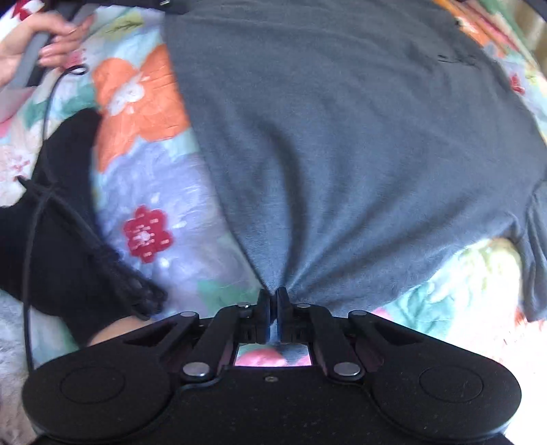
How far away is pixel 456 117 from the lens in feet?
0.612

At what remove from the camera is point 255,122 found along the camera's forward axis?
0.194 meters

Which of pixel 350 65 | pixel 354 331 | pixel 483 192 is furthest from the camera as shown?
pixel 350 65

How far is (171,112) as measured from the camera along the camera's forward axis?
0.200 metres

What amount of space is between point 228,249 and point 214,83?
15.6cm

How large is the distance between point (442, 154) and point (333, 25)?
7.88 inches

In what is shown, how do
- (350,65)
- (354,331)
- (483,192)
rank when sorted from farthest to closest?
(350,65) > (483,192) > (354,331)

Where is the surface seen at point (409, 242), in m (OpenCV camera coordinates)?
(0.105, 0.004, 0.173)

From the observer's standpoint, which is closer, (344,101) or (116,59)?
(344,101)

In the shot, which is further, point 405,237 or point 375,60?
point 375,60

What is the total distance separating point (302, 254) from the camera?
0.570ft

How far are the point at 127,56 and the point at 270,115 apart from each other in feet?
0.731

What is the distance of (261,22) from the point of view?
22.1cm

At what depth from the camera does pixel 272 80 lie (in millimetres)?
203

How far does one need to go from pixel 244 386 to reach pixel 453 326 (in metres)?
0.179

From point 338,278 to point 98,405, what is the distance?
6.28 inches

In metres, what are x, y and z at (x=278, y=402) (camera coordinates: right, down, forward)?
(0.002, 0.036, 0.047)

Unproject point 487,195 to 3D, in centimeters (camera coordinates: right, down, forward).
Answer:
(20.2, -3.9, 17.1)

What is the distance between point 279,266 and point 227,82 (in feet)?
0.567

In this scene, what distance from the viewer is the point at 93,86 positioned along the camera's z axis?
21.9 centimetres

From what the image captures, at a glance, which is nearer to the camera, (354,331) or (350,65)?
(354,331)

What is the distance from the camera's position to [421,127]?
188mm

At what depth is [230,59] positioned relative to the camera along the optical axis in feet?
0.691
